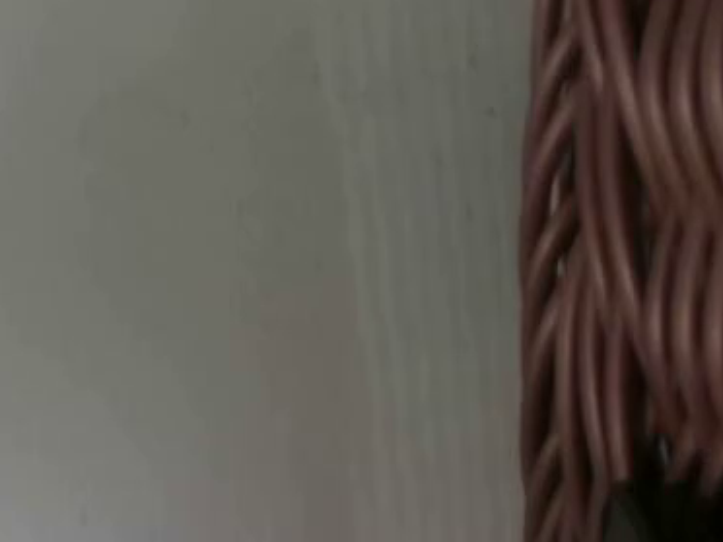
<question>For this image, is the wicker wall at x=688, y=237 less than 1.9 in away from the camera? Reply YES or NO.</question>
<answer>NO</answer>
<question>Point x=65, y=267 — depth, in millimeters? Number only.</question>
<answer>137</answer>
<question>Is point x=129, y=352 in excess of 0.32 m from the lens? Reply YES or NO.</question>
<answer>NO</answer>
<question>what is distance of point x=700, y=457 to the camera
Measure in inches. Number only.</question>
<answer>4.4</answer>
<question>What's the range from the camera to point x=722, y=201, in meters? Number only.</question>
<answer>0.105</answer>
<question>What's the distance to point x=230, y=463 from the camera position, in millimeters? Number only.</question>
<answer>151</answer>
